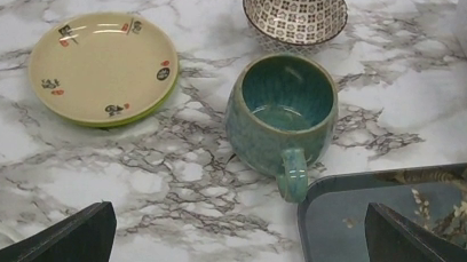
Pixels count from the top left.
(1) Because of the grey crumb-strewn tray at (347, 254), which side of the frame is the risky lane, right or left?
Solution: Right.
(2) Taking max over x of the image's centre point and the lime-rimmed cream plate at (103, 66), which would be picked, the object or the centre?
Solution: The centre.
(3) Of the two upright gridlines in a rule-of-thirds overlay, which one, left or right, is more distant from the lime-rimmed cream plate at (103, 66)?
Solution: Right.
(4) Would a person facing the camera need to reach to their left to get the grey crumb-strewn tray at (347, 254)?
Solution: Yes.
